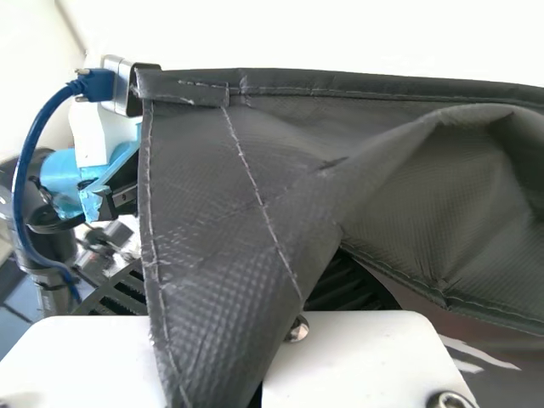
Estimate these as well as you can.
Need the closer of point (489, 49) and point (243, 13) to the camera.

Point (489, 49)

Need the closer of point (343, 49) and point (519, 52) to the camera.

Point (519, 52)

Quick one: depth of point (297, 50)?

65.5 cm

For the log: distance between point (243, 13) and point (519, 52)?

48.6 cm

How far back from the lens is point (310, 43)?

63.1 cm

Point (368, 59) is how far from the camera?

59.1 cm

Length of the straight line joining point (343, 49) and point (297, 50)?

9.8 cm

